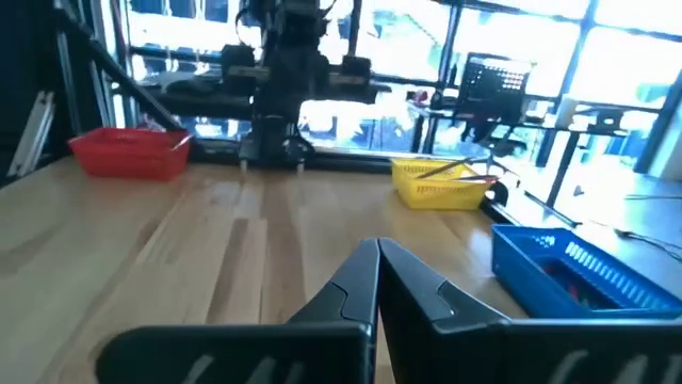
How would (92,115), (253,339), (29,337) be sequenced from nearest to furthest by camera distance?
1. (253,339)
2. (29,337)
3. (92,115)

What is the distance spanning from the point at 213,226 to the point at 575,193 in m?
3.92

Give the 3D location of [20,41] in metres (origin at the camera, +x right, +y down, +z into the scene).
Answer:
(-0.507, -0.235, 0.532)

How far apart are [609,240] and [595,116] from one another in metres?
0.93

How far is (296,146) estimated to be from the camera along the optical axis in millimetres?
705

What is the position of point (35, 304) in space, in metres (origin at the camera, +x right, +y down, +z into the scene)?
(-0.259, 0.093, 0.284)

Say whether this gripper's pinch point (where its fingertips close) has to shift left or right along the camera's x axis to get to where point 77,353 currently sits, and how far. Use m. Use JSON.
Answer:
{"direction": "left", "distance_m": 0.206}

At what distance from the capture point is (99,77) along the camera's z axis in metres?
0.60

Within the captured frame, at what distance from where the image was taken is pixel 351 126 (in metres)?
3.66

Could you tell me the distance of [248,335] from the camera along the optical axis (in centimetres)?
3.5

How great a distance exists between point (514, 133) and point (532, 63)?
143.6 cm

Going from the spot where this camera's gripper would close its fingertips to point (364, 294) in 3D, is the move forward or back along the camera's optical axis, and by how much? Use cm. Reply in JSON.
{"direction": "back", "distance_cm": 4.1}

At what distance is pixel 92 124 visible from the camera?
2.005 ft

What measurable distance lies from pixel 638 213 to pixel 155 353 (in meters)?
4.11

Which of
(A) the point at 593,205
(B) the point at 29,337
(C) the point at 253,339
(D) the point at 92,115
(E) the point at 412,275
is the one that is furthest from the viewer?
(A) the point at 593,205

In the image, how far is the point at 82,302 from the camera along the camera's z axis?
29.2cm

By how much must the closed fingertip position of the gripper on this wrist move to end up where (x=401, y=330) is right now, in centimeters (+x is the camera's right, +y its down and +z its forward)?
(0.1, 1.2, -3.3)

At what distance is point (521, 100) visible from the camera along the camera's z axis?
2334mm

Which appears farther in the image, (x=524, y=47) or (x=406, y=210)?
(x=524, y=47)

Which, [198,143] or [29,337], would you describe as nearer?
[29,337]

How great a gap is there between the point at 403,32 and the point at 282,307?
12.044ft

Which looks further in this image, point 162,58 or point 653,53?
point 653,53

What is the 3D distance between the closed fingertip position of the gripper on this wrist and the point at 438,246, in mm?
372

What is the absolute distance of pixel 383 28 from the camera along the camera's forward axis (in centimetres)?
346.8

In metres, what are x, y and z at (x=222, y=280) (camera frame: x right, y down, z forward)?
(-0.125, 0.087, 0.343)

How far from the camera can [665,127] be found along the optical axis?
13.303 ft

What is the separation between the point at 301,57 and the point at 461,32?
3.64 metres
